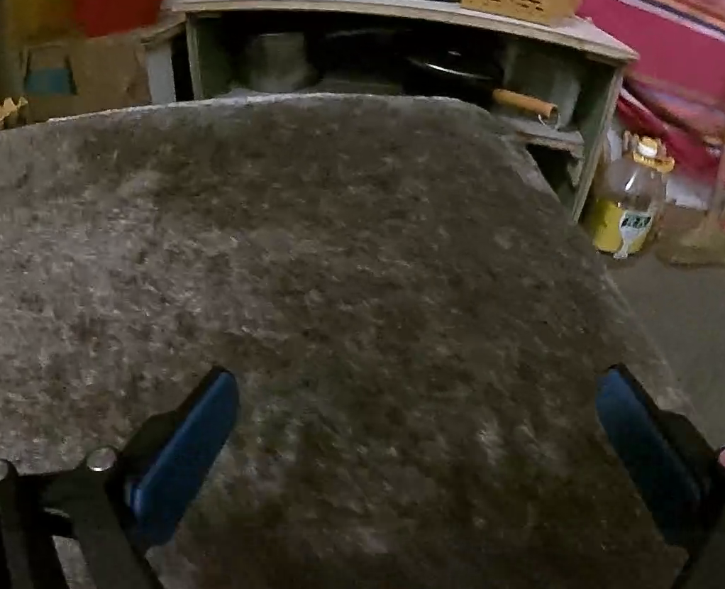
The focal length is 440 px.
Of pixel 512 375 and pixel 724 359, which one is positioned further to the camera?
pixel 724 359

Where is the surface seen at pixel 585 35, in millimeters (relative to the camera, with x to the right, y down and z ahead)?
(352, -412, 543)

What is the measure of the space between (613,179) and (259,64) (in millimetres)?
835

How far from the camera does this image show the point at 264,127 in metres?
0.328

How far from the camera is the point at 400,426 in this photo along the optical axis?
0.535ft

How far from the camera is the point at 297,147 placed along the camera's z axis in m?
0.307

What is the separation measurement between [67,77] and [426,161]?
0.700m

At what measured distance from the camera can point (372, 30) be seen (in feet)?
2.342

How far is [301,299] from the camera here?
20.8 centimetres

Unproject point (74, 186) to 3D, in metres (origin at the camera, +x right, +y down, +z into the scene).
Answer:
(-0.220, -0.072, 0.271)

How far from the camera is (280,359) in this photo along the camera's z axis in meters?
0.184

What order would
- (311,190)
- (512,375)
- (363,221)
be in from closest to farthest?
(512,375) → (363,221) → (311,190)

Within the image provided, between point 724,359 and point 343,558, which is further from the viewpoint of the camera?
point 724,359

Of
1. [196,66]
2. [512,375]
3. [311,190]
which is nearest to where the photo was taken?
[512,375]

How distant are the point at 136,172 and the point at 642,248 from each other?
1.210 meters

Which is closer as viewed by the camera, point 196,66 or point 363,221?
point 363,221

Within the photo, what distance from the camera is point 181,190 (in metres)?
0.270

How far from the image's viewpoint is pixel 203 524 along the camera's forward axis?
5.23 inches

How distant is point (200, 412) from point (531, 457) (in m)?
0.121

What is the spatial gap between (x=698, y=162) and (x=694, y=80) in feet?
0.889

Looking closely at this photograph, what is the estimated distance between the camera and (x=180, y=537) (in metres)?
0.128

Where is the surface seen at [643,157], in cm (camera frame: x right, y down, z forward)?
(63.4, -29.7, 80.5)

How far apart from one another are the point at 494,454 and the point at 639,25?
112.6 centimetres
